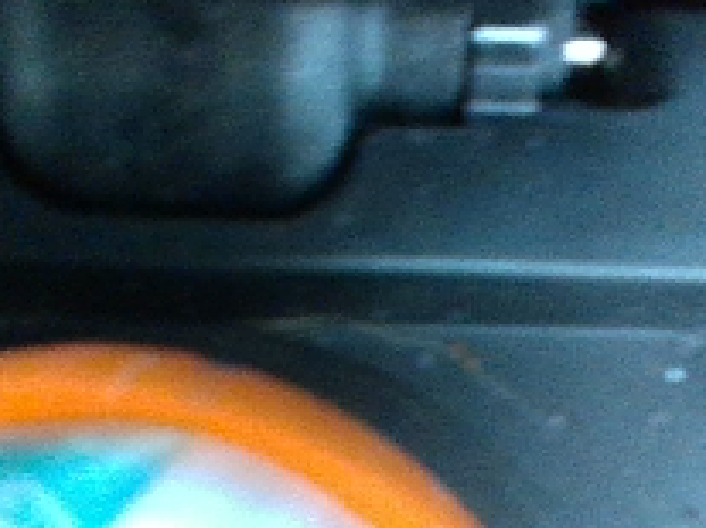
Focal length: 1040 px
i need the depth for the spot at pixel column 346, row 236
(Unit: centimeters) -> The distance from the camera to the spot at pixel column 346, row 236 is 6.6 cm.
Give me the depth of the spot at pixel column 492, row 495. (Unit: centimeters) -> From the lens, the spot at pixel column 492, row 495 is about 7.2 cm away.
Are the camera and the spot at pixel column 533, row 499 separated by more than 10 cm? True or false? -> False
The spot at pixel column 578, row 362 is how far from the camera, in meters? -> The spot at pixel column 578, row 362 has a depth from the camera of 0.075 m.
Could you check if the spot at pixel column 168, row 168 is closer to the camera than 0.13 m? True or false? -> True
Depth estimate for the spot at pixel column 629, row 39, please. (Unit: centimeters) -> The spot at pixel column 629, row 39 appears at a camera distance of 7.4 cm.
